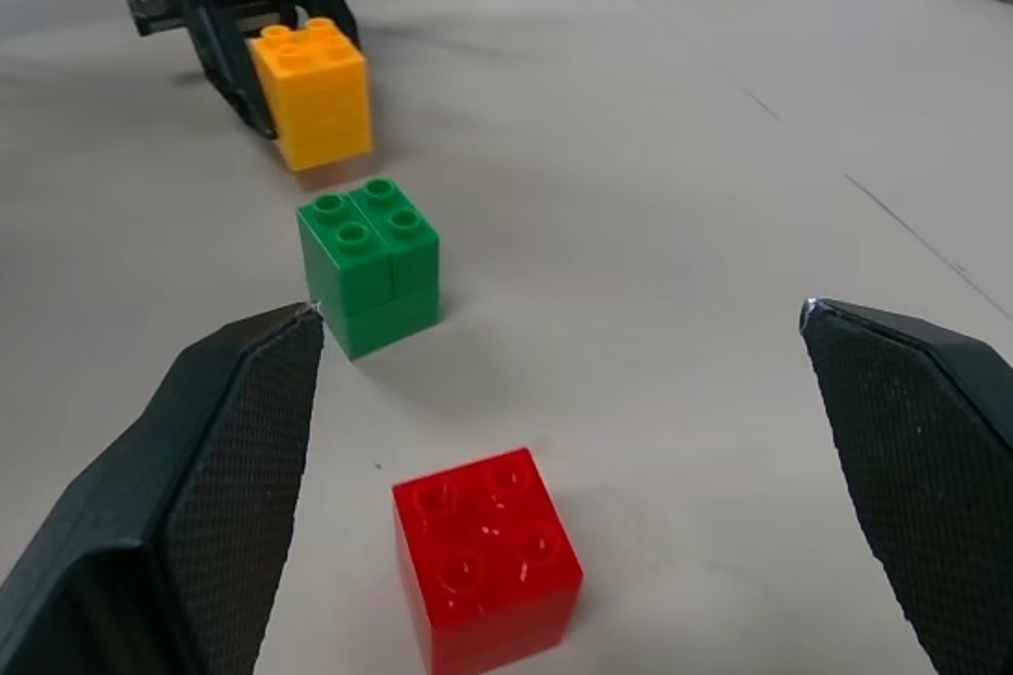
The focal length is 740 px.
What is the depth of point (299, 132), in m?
0.26
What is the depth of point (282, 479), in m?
0.08
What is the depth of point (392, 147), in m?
0.29
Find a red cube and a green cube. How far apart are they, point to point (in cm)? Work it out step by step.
Red cube: at (492, 575), depth ≈ 13.8 cm
Green cube: at (414, 241), depth ≈ 20.5 cm
Difference in the image plane ≈ 6.7 cm
Depth difference = 20.5 − 13.8 = 6.7 cm
Distance = √(difference in the image plane² + depth difference²) = √(6.7² + 6.7²) = 9.5 cm
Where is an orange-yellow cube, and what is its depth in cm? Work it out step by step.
Pixel: (310, 69)
Edges: (301, 30), (334, 159)
Apparent size = √((334 − 301)² + (159 − 30)²) = 133 px
Real size ≈ 4.7 cm
Distance from the camera = focal length × real size / apparent size = 740 × 4.7 / 133 = 26.2 cm
